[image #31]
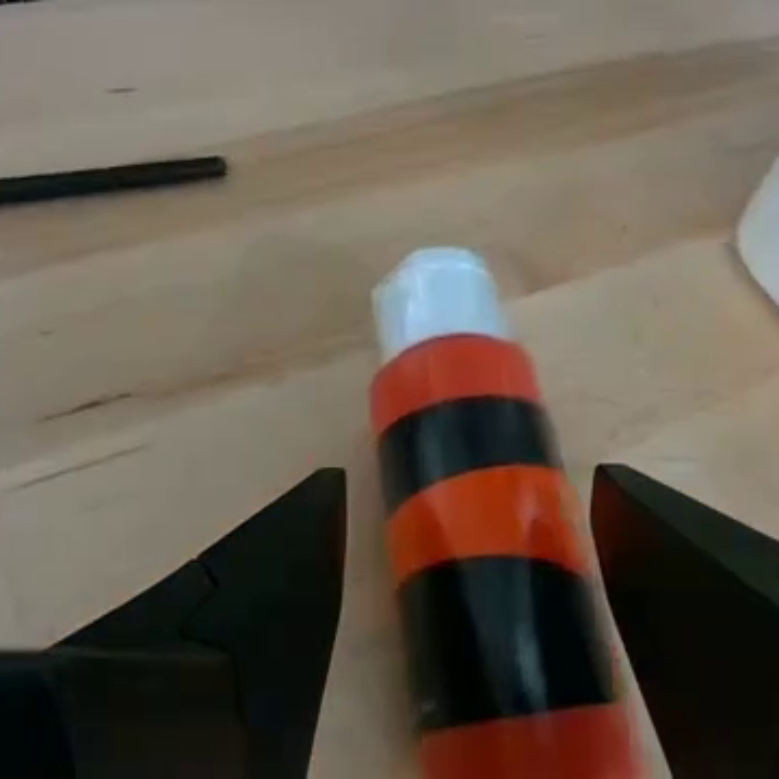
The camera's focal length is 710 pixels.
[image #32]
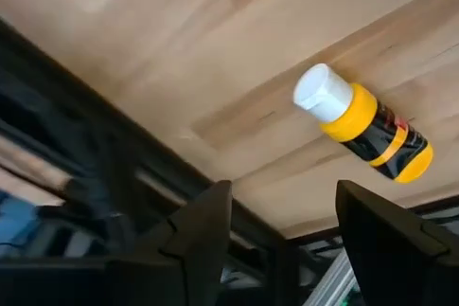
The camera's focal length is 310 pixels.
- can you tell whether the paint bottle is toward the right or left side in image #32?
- Right
